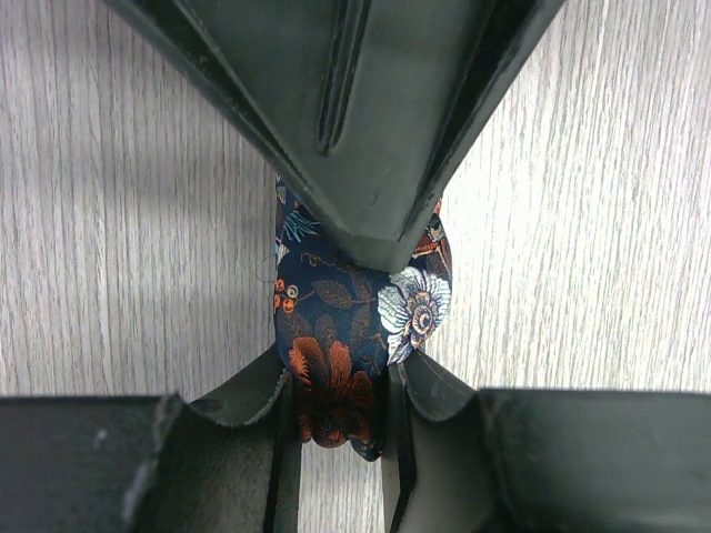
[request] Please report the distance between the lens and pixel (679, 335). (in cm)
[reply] 16.8 cm
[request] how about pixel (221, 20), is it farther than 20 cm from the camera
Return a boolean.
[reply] false
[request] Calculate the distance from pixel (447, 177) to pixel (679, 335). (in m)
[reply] 0.145 m
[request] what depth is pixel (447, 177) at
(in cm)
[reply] 8.3 cm
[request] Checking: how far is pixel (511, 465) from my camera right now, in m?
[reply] 0.037 m
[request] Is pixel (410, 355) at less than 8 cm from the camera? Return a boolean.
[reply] false
